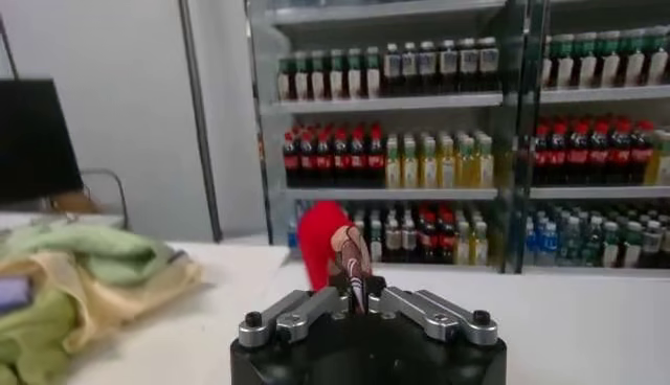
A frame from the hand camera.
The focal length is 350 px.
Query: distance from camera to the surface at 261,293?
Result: Around 59.4 cm.
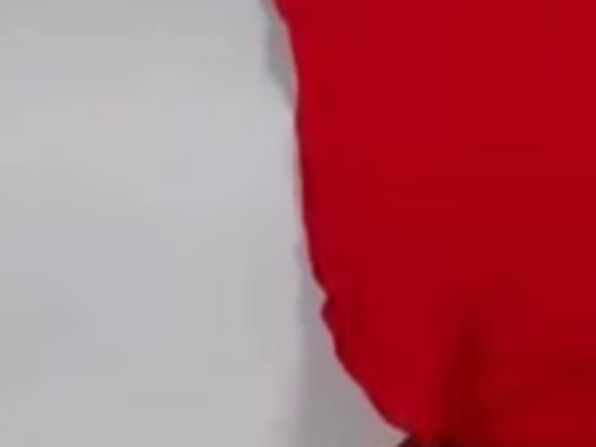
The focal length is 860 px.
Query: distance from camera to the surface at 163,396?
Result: Around 30.0 cm.
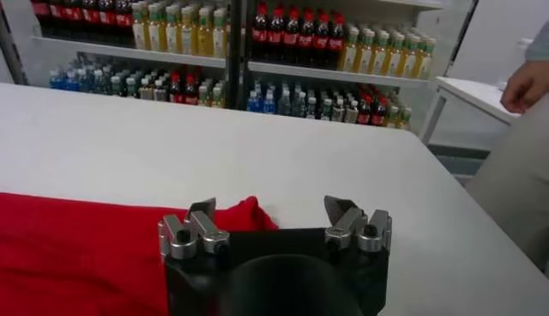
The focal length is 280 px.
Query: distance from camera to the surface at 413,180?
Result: Around 45.9 cm.
